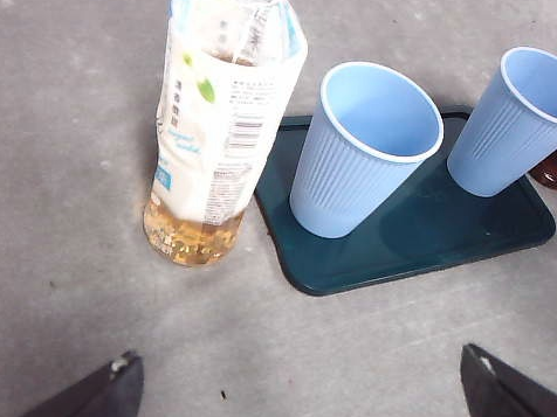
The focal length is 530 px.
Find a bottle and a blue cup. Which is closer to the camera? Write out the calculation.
Bottle: at (236, 50), depth ≈ 22.8 cm
Blue cup: at (377, 124), depth ≈ 37.7 cm
Compare the depths: 22.8 < 37.7
Closer: bottle
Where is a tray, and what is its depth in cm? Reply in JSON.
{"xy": [431, 226], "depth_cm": 43.7}
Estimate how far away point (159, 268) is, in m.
0.348
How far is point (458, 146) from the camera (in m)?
0.464
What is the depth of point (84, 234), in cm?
34.4
